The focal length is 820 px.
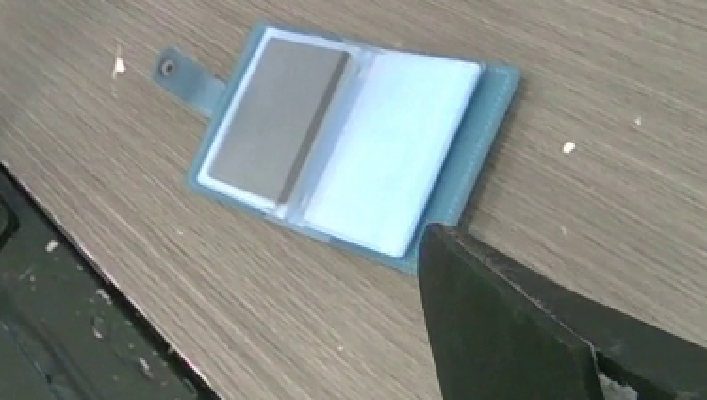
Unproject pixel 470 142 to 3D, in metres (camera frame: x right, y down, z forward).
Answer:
(0.050, -0.026, 0.376)

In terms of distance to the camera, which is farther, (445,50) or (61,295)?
(61,295)

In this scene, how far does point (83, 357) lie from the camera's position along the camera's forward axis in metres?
0.44

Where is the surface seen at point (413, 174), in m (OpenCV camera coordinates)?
(0.025, -0.012, 0.378)

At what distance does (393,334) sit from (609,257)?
0.316ft

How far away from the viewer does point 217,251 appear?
430mm

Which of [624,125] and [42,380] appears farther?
[42,380]

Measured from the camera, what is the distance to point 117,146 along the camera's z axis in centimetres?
48.0

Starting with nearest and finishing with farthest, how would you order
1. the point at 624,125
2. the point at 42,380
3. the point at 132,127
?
1. the point at 624,125
2. the point at 42,380
3. the point at 132,127

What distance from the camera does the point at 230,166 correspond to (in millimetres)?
429

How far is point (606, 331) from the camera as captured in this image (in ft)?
0.33

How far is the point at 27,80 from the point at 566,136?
35.7 centimetres

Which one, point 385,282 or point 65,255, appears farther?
point 65,255

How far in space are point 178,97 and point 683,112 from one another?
10.39 inches

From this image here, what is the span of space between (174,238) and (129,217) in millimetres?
38

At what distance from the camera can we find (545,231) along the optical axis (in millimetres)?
369

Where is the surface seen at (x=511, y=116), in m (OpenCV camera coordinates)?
(0.070, -0.039, 0.390)

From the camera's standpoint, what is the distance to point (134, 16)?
0.51 metres

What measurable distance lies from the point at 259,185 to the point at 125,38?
0.534 feet

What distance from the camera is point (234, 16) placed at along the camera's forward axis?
47.5 centimetres

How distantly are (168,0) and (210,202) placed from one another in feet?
0.48

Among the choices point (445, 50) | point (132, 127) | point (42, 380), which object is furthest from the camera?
point (132, 127)

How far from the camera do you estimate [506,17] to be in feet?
1.33
